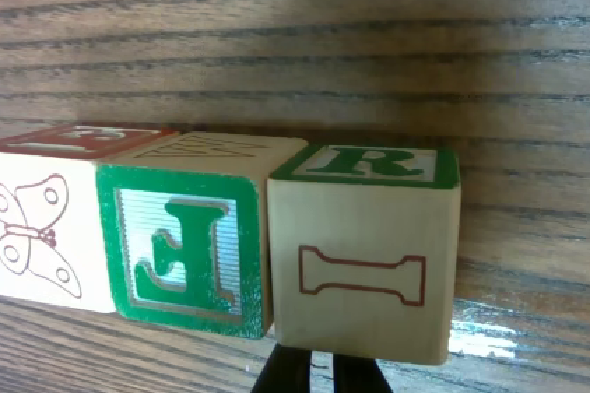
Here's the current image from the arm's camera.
- The butterfly block at [30, 171]: lateral and vertical shift needed to align the TCP? Reply in plain English.
- Roughly 2.1 in left and 1.6 in up.
- Calculate the gripper-frame translation, excluding approach, that aligns the gripper with the cube at [362, 200]. Reply in plain English.
- Correction is 0.2 in right and 1.6 in up.
